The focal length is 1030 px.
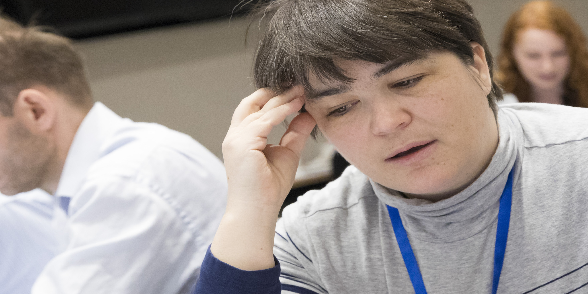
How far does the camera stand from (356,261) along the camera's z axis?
1.44 meters

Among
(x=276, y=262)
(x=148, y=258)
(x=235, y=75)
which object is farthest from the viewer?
(x=235, y=75)

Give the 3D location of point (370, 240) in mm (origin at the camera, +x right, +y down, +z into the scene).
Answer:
(108, 133, 1444)

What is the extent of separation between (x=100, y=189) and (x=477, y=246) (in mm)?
942

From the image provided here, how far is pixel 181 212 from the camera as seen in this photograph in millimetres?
2113

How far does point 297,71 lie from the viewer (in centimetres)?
137

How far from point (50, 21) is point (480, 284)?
10.1ft

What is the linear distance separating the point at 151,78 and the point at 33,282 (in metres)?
1.87

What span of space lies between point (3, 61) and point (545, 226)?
1.55 meters

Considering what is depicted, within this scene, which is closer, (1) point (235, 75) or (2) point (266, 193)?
(2) point (266, 193)

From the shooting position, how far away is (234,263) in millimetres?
1303

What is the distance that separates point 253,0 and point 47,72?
110 centimetres

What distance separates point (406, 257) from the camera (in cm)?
140

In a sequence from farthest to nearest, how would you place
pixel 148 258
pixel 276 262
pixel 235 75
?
pixel 235 75, pixel 148 258, pixel 276 262

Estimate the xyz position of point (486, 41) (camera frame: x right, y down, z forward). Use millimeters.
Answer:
(281, -154, 1487)

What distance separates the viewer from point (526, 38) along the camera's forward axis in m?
4.15

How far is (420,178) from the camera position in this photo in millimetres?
1349

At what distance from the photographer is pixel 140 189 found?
6.85 feet

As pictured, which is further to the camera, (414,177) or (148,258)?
(148,258)

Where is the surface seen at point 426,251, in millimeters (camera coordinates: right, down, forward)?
(184, 145, 1410)

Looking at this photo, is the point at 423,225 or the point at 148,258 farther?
the point at 148,258

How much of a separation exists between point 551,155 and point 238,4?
2.65 m

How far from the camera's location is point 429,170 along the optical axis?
135 centimetres
